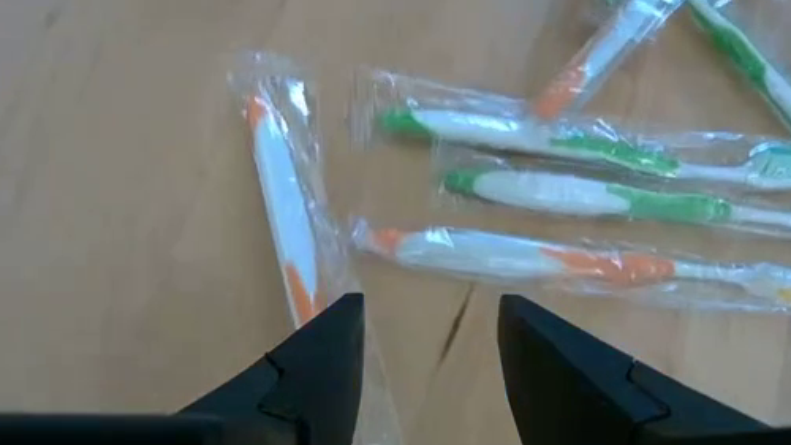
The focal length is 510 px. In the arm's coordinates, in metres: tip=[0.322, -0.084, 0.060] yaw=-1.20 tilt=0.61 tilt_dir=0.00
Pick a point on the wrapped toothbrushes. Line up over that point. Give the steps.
Wrapped toothbrushes: at (592, 197)
Going straight down, the gripper lands at: (365, 323)
Offset right in the image: about 0.082 m
Offset up in the image: about 0.046 m
Image right, in the arm's axes = (cos(yaw), sin(yaw)) = (cos(-1.20), sin(-1.20)) = (0.362, -0.932)
Image up, in the arm's axes = (-sin(yaw), cos(yaw)) = (0.932, 0.362)
Move = offset right * image right + offset up * image up = 0.082 * (0.362, -0.932) + 0.046 * (0.932, 0.362) = (0.073, -0.060) m
Target = tip + move = (0.322, -0.084) + (0.073, -0.060) = (0.395, -0.144) m
Length of the move = sqrt(0.073^2 + (-0.060)^2) = 0.094 m
Lined up before the move (within 0.02 m)? 0.094 >= 0.02, so no
